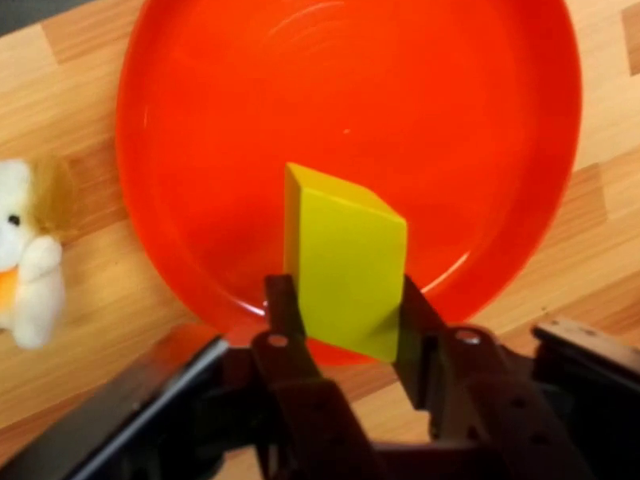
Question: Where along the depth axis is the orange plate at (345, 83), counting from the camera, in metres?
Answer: approx. 0.223m

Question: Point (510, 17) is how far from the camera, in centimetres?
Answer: approx. 22.5cm

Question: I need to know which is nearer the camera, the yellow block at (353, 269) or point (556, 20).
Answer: the yellow block at (353, 269)

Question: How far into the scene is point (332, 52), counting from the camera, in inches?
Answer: approx. 8.7in

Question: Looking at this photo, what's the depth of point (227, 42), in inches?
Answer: approx. 8.2in

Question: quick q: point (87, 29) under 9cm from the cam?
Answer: no

